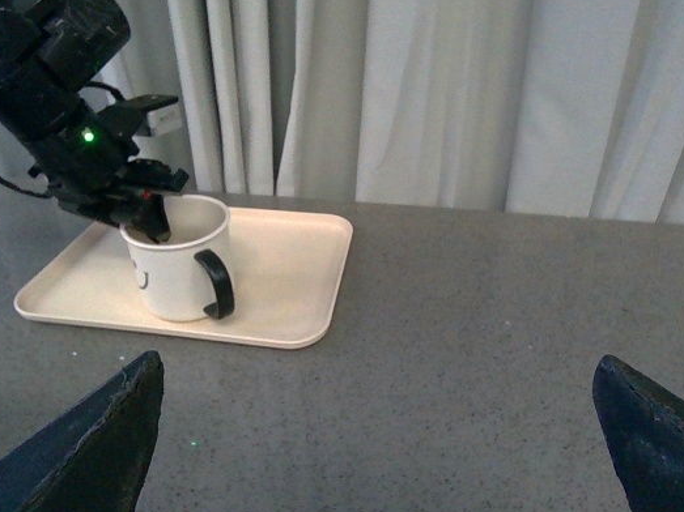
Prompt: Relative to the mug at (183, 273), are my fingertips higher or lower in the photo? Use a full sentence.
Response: In the photo, the fingertips appear lower than the mug at (183, 273).

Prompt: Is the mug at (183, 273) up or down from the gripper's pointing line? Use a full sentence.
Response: In the gripper frame, the vertical direction toward the mug at (183, 273) is down.

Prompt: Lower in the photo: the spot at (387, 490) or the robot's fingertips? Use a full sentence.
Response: In the photo, the spot at (387, 490) appears lower than the robot's fingertips.

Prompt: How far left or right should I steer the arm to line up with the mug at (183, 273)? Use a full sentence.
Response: I need to move sideways to line up with the mug at (183, 273), and the move is 13.9 centimeters to the left.

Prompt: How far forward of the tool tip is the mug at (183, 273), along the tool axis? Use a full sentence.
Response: The approach-axis offset between the TCP and the mug at (183, 273) is 29.9 centimeters.

